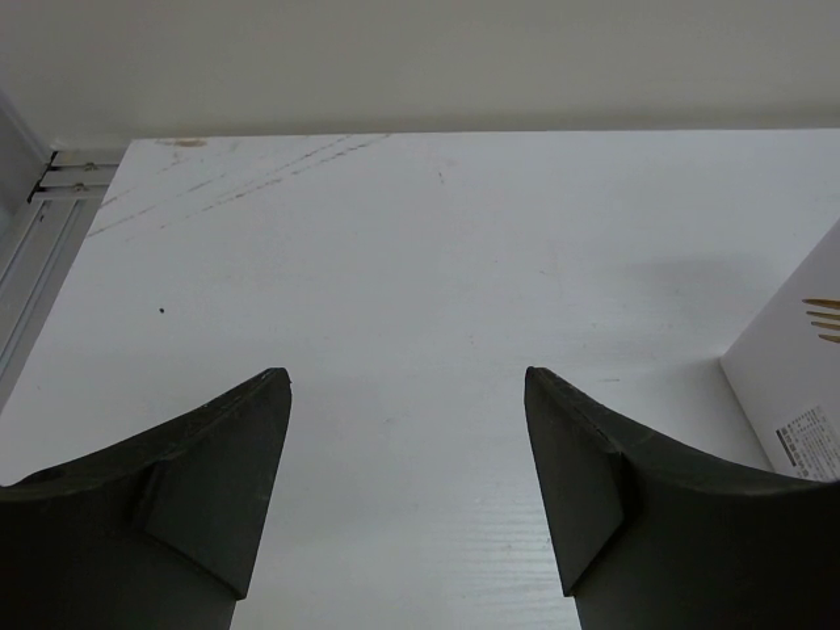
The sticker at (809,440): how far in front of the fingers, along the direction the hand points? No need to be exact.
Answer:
Approx. 0.04m.
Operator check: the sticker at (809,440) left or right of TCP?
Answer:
Right.
